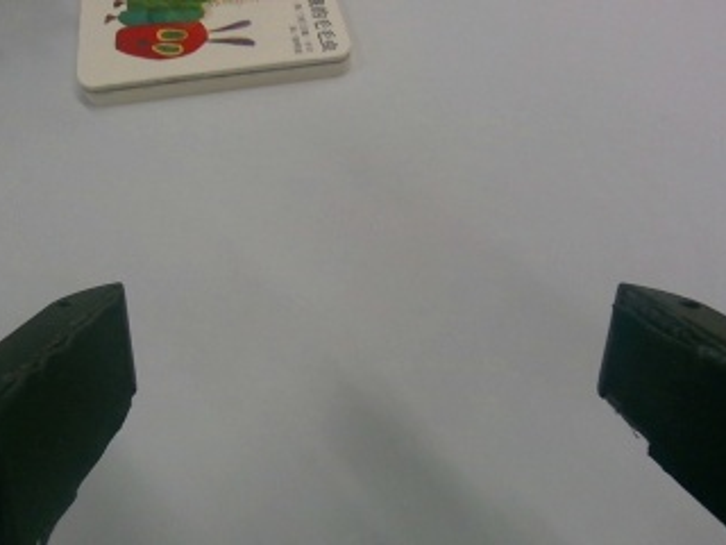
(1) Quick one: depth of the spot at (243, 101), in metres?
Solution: 0.225 m
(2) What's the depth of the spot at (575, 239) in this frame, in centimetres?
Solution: 20.1 cm
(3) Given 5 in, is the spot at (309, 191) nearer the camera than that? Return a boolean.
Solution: false
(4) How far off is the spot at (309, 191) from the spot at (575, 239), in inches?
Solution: 4.2 in
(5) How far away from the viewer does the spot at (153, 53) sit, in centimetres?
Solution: 23.2 cm
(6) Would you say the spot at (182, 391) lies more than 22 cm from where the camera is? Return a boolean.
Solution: false
